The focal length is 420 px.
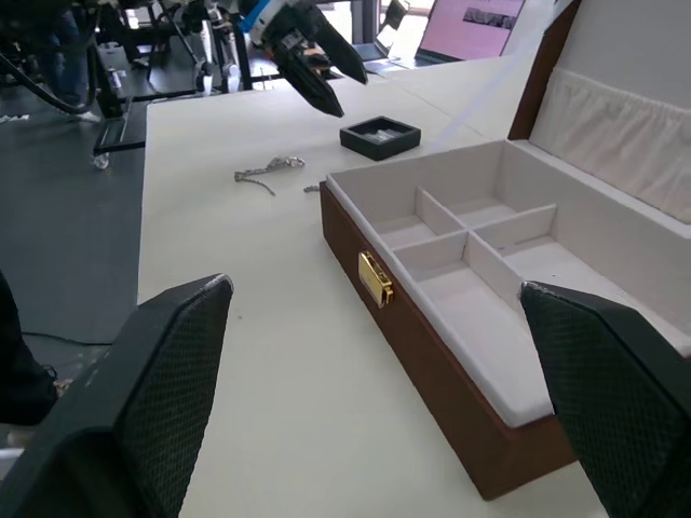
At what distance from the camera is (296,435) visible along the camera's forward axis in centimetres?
21.1

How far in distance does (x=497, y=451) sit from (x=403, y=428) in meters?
0.058

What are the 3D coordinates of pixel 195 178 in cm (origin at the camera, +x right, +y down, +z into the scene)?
(-15.7, -8.5, 44.7)

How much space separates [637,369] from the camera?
6.4 cm

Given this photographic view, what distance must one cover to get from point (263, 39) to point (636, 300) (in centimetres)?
37.6

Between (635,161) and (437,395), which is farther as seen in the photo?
(635,161)

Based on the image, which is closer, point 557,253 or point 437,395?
point 437,395

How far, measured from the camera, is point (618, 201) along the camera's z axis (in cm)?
27.0

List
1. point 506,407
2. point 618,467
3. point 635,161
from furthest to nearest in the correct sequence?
point 635,161, point 506,407, point 618,467

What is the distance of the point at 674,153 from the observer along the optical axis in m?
0.256

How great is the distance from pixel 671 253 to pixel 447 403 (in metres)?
0.167

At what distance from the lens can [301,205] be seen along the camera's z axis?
0.394 m

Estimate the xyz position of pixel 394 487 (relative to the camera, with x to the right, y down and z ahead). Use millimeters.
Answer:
(23, 104, 190)

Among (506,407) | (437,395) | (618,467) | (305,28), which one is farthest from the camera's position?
(305,28)

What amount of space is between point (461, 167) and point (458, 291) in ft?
0.403

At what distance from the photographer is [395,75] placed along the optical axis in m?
0.738

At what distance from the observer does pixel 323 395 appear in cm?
23.0

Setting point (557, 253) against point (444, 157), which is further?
point (444, 157)

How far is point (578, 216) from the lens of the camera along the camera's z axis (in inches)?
11.76

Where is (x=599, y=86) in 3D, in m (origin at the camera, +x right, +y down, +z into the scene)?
(0.183, -0.123, 0.297)

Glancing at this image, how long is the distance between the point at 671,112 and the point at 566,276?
11.9 centimetres

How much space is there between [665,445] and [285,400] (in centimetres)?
19.2

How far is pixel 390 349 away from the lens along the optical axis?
0.254m
